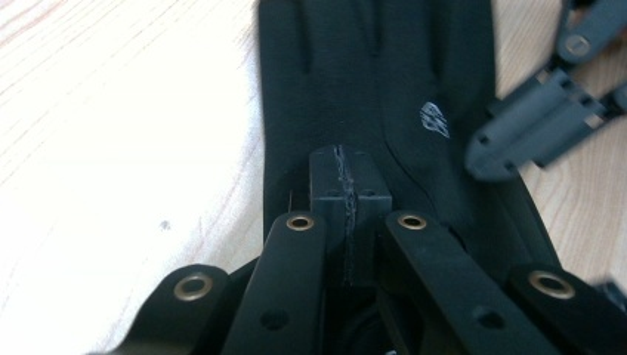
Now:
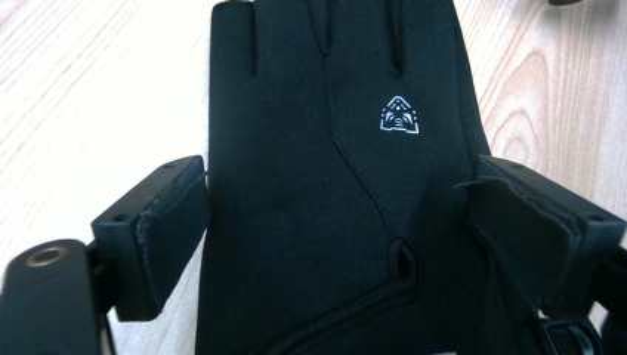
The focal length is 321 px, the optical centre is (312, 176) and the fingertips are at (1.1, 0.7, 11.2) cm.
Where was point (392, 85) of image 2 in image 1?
[432, 90]
